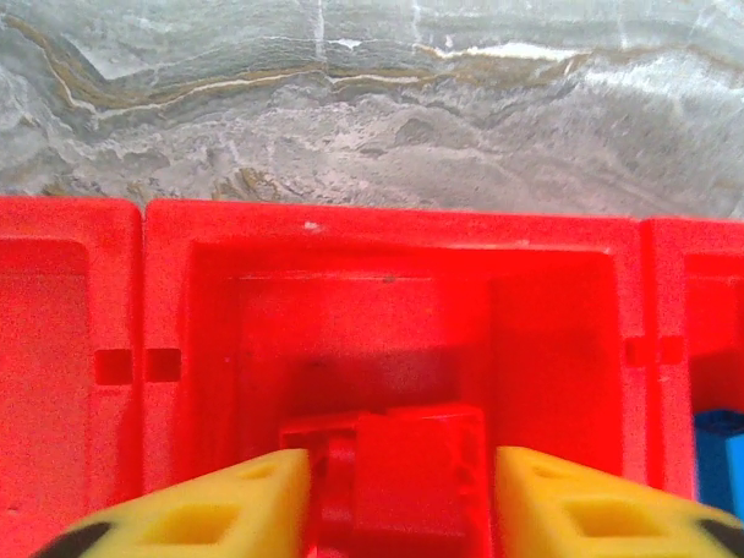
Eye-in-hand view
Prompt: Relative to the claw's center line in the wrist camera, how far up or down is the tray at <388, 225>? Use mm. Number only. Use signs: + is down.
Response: -38

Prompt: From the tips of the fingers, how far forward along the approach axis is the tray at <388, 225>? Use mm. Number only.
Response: 37

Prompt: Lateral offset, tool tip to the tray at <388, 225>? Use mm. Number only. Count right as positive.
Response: -3

